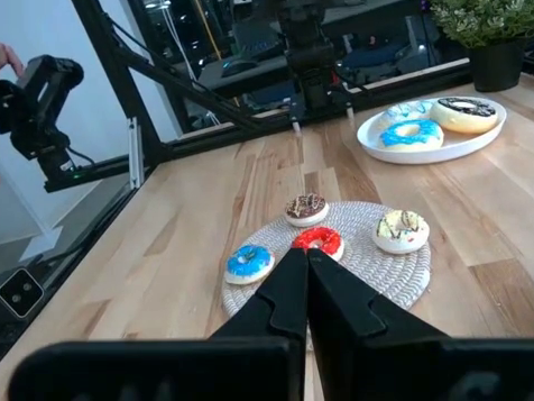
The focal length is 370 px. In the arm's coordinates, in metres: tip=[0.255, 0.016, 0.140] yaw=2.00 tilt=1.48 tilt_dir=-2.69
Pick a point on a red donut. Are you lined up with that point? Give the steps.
Red donut: pixel (321, 237)
Going straight down, the gripper lands: below the image
Offset right in the image ≈ -0.001 m
Offset up in the image ≈ 0.196 m
Image right, in the arm's axes = (cos(yaw), sin(yaw)) = (cos(2.00), sin(2.00)) = (-0.416, 0.909)
Image up, in the arm's axes = (-sin(yaw), cos(yaw)) = (-0.909, -0.416)
Move = offset right × image right + offset up × image up = -0.001 × (-0.416, 0.909) + 0.196 × (-0.909, -0.416) = (-0.178, -0.082) m
Target = tip + move = (0.255, 0.016) + (-0.178, -0.082) = (0.077, -0.066) m
Length of the move = √((-0.178)² + (-0.082)²) = 0.196 m
Lined up (within 0.02 m)? 0.196 ≥ 0.02, so no
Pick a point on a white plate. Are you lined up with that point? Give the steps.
White plate: pixel (461, 144)
Going straight down, the gripper lands: below the image
Offset right in the image ≈ 0.183 m
Offset up in the image ≈ 0.326 m
Image right, in the arm's axes = (cos(yaw), sin(yaw)) = (cos(2.00), sin(2.00)) = (-0.416, 0.909)
Image up, in the arm's axes = (-sin(yaw), cos(yaw)) = (-0.909, -0.416)
Move = offset right × image right + offset up × image up = 0.183 × (-0.416, 0.909) + 0.326 × (-0.909, -0.416) = (-0.372, 0.031) m
Target = tip + move = (0.255, 0.016) + (-0.372, 0.031) = (-0.117, 0.047) m
Length of the move = √((-0.372)² + 0.031²) = 0.373 m
Lined up (within 0.02 m)? 0.373 ≥ 0.02, so no
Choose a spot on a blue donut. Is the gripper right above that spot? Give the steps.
Blue donut: pixel (429, 129)
Going straight down, the gripper lands: below the image
Offset right in the image ≈ 0.161 m
Offset up in the image ≈ 0.363 m
Image right, in the arm's axes = (cos(yaw), sin(yaw)) = (cos(2.00), sin(2.00)) = (-0.416, 0.909)
Image up, in the arm's axes = (-sin(yaw), cos(yaw)) = (-0.909, -0.416)
Move = offset right × image right + offset up × image up = 0.161 × (-0.416, 0.909) + 0.363 × (-0.909, -0.416) = (-0.397, -0.005) m
Target = tip + move = (0.255, 0.016) + (-0.397, -0.005) = (-0.142, 0.011) m
Length of the move = √((-0.397)² + (-0.005)²) = 0.397 m
Lined up (within 0.02 m)? 0.397 ≥ 0.02, so no
